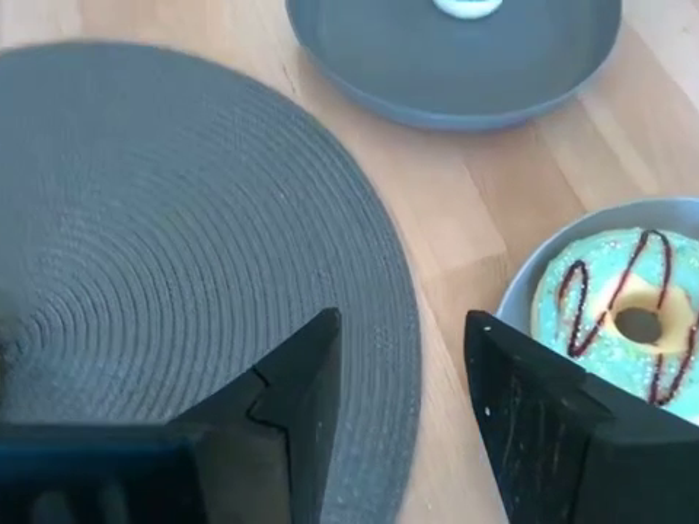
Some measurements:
- From this vantage point, how far off is the green donut at pixel (640, 328)?
- It's roughly 189 millimeters from the lens.
- From the camera, how far is point (605, 363)?
- Approximately 170 millimeters.
- Need depth of point (149, 224) from the camera.
- Point (149, 224) sits about 236 millimeters away.
- Identify the one closer to the camera: point (98, 379) or point (504, 466).
- point (504, 466)
